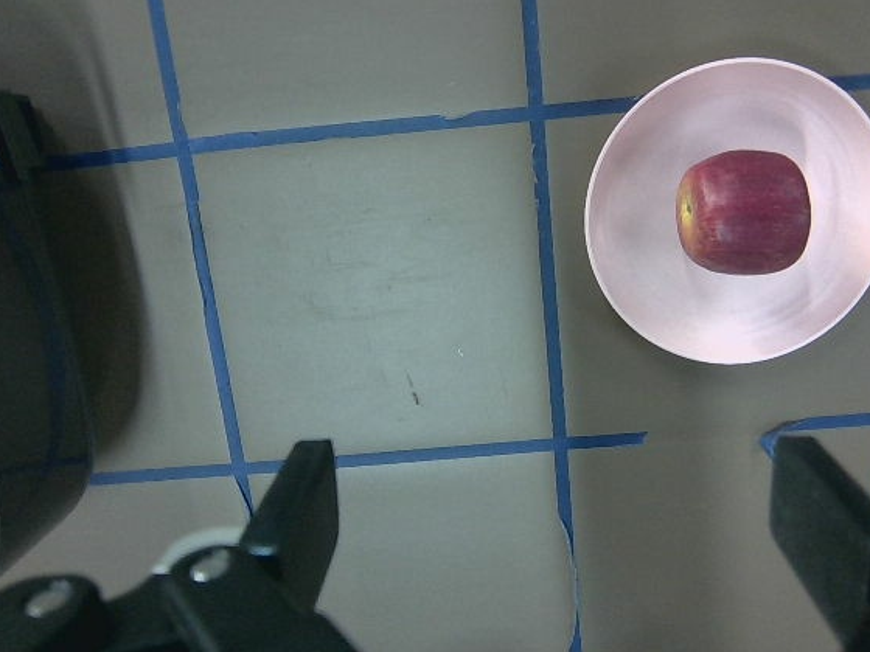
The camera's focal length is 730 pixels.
Find the distance between the apple at (x=744, y=213) and the camera. Measure in millimeters.
about 410 mm
How wide should I open the fingers to get around the apple at (x=744, y=213) (millimeters)?
about 76 mm
From this vantage point, how far off is the plate at (x=643, y=284) (millimeters)?
about 489 mm
